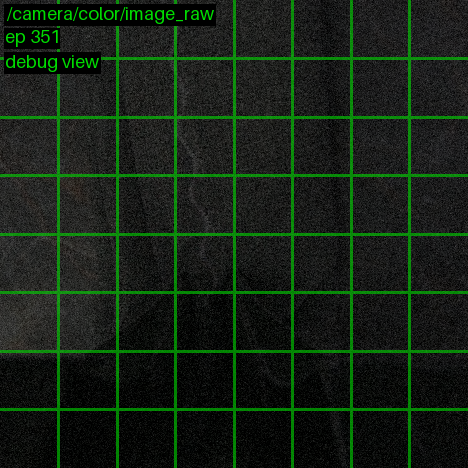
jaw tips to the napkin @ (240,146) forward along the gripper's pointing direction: 31 millimeters.
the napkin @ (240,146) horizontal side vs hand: Right.
